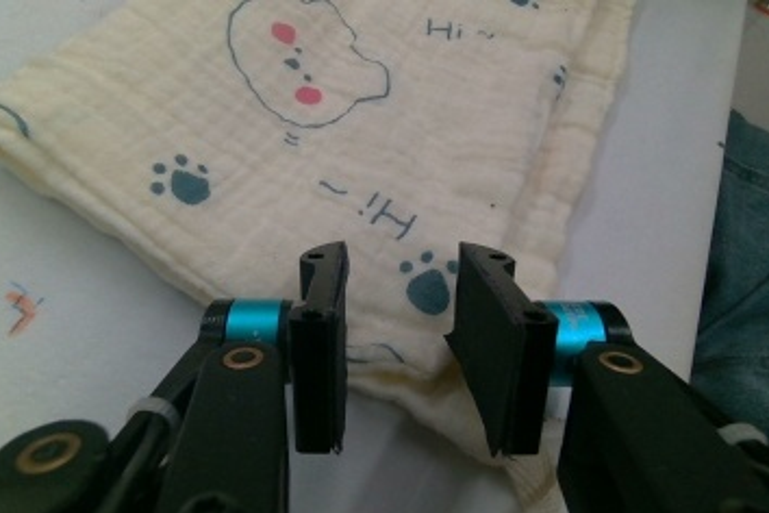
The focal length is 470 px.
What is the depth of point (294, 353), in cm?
7.2
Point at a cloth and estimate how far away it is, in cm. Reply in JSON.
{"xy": [331, 142], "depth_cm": 13.8}
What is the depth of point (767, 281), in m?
0.246
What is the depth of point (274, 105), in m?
0.141
